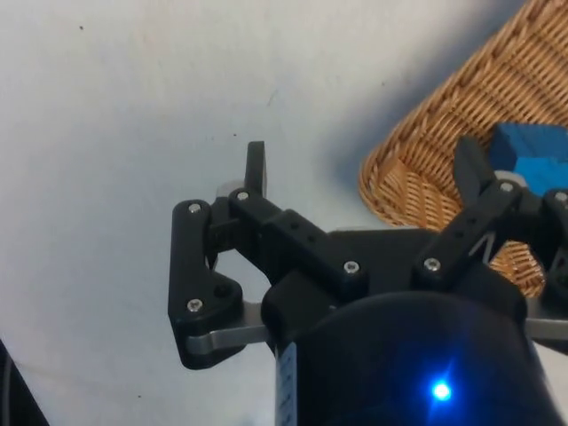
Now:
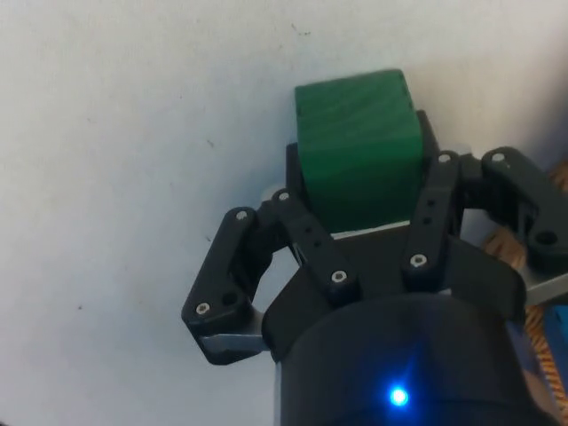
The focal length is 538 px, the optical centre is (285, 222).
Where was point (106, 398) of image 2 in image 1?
[48, 172]
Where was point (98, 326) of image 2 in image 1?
[89, 60]
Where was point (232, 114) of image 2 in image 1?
out of view
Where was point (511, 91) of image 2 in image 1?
out of view
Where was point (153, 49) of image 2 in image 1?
out of view
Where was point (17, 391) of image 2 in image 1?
out of view
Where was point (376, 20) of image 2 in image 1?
out of view
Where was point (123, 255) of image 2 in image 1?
out of view
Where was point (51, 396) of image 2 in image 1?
out of view
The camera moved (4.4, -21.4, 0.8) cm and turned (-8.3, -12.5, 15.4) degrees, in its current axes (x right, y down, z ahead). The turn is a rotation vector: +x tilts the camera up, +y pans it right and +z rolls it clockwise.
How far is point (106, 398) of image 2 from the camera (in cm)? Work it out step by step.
Same point in image 1: (48, 172)
Lens distortion: small
With the camera's turn undone = (48, 172) rotated by (8.3, 12.5, -15.4) degrees = (160, 146)
Shift in y = 146 − 398 = -252 px
Pixels from centre = 146 − 222 = -76 px
Depth = (focal length × move down − pixels from centre × move ahead) ÷ shift = (538 × (-21.4) − (-76) × 0.8) ÷ (-252) = (-11513.2 − (-60.8)) ÷ (-252) = -11452.4 ÷ (-252) = 45.4 cm
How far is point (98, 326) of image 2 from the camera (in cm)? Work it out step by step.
Same point in image 1: (89, 60)
Lens distortion: small
With the camera's turn undone = (89, 60) rotated by (8.3, 12.5, -15.4) degrees = (162, 27)
Shift in y = 27 − 326 = -299 px
Pixels from centre = 27 − 222 = -195 px
Depth = (focal length × move down − pixels from centre × move ahead) ÷ shift = (538 × (-21.4) − (-195) × 0.8) ÷ (-299) = (-11513.2 − (-156)) ÷ (-299) = -11357.2 ÷ (-299) = 38.0 cm
